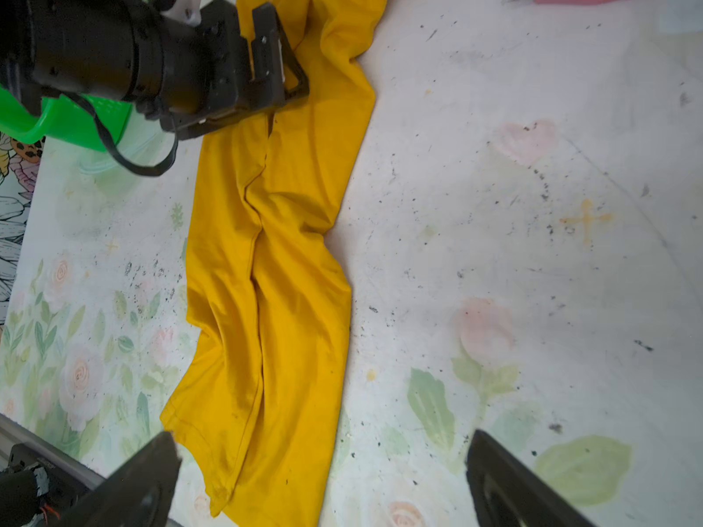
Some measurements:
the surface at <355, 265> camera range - 25.6 centimetres.
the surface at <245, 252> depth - 28.5 centimetres.
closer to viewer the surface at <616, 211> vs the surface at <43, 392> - The surface at <616, 211>.
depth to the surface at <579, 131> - 21.8 centimetres.
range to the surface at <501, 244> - 22.0 centimetres.
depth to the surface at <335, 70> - 29.0 centimetres.
